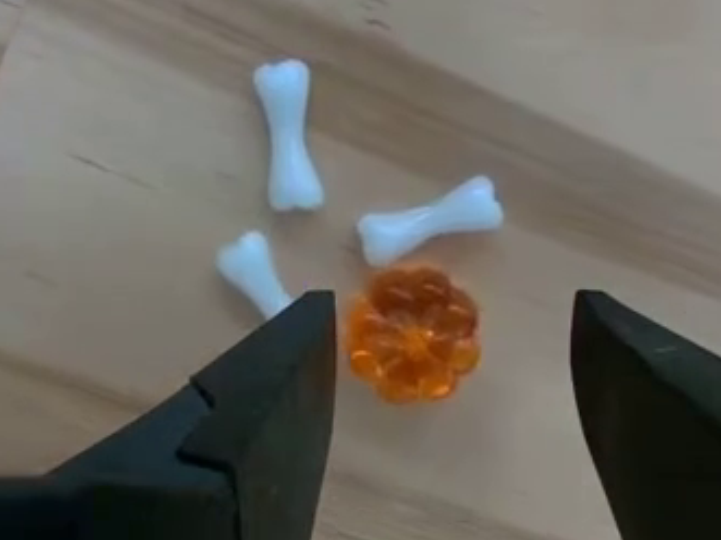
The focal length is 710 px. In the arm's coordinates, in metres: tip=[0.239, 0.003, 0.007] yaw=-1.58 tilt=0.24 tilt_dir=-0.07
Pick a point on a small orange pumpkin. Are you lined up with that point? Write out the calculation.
Small orange pumpkin: pixel (412, 334)
Where the gripper would land: (460, 309)
Error right in the image ≈ -0.008 m
Error up in the image ≈ -0.004 m
Image right, in the arm's axes = (cos(yaw), sin(yaw)) = (cos(-1.58), sin(-1.58)) = (-0.009, -1.000)
Image up, in the arm's axes = (-sin(yaw), cos(yaw)) = (1.000, -0.009)
Move = error right × image right + error up × image up = -0.008 × (-0.009, -1.000) + (-0.004) × (1.000, -0.009) = (-0.004, 0.008) m
Target = tip + move = (0.239, 0.003) + (-0.004, 0.008) = (0.235, 0.011) m
Length of the move = √((-0.004)² + 0.008²) = 0.009 m
Lined up (within 0.02 m)? 0.009 < 0.02, so yes
